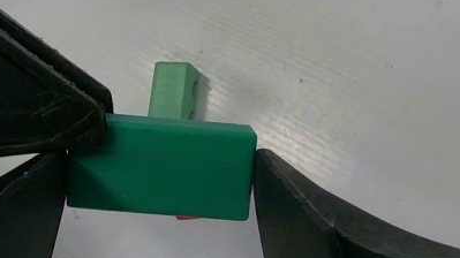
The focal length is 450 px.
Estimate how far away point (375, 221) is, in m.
0.09
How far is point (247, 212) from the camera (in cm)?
14.9
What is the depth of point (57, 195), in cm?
13.7
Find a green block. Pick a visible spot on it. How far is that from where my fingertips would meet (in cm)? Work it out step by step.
Where the fingertips would meet: at (158, 159), depth ≈ 14.9 cm
Green block: at (170, 167), depth ≈ 14.5 cm
Ahead = object depth − fingertip depth = 14.5 − 14.9 = -0.4 cm
Right of the fingertips ≈ 0.4 cm
Down from the fingertips ≈ 0.2 cm
Straight-line distance = √(ahead² + right² + down²) = √((-0.4)² + 0.4² + 0.2²) = 0.6 cm
